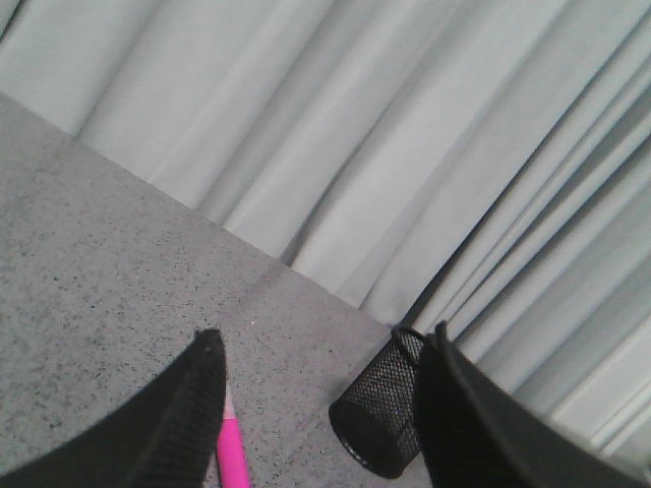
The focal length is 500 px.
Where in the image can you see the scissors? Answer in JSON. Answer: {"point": null}
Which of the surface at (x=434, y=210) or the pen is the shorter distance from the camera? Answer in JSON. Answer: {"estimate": "pen"}
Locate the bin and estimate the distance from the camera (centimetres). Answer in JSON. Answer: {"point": [380, 419], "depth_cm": 42.0}
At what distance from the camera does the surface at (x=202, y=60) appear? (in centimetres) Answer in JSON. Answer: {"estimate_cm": 57.5}
